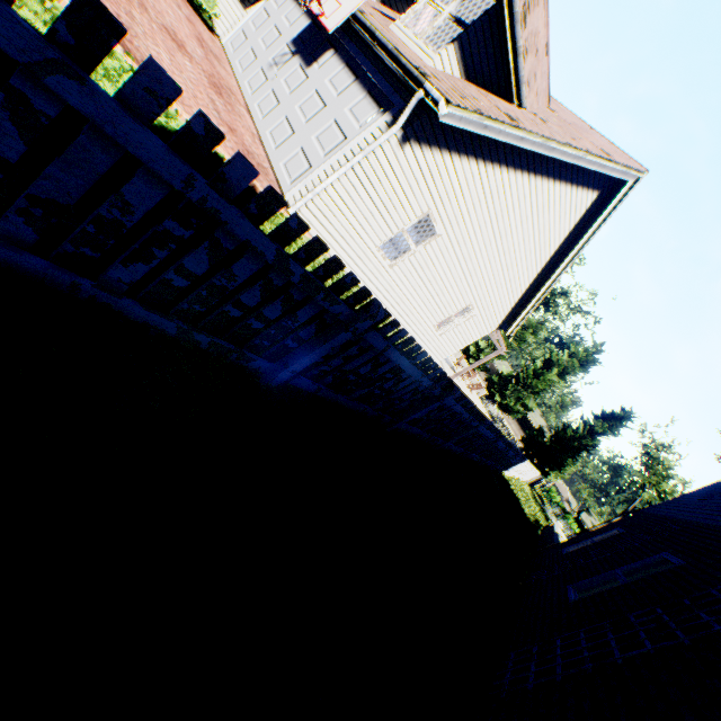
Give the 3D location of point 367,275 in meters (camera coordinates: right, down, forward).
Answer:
(0.20, -2.29, 9.71)

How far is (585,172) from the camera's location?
30.8 ft

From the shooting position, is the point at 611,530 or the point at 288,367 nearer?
the point at 288,367

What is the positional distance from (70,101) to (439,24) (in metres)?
9.40

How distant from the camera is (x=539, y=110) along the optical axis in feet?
29.8

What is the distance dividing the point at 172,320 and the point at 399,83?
7605 millimetres

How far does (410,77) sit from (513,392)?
123 feet

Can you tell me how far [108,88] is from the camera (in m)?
3.60

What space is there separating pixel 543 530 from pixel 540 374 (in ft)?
78.8

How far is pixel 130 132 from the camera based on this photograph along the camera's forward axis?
1.34 meters

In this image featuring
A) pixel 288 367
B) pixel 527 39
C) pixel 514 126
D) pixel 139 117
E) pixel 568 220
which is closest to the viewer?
pixel 139 117

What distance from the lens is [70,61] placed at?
1.16 meters

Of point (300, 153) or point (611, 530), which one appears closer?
point (300, 153)

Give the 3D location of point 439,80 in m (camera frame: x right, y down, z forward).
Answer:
(1.52, -5.35, 6.89)

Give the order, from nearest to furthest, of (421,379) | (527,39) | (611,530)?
(421,379), (527,39), (611,530)

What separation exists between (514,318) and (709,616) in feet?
41.1

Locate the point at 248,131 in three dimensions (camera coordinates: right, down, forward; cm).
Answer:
(-269, -550, 865)

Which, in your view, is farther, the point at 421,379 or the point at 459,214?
the point at 459,214

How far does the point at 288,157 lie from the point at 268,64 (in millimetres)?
4196

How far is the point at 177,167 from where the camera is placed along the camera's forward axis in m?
1.49

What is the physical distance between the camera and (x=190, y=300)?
2.14 metres

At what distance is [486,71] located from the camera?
786 centimetres

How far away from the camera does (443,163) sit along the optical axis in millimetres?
7668
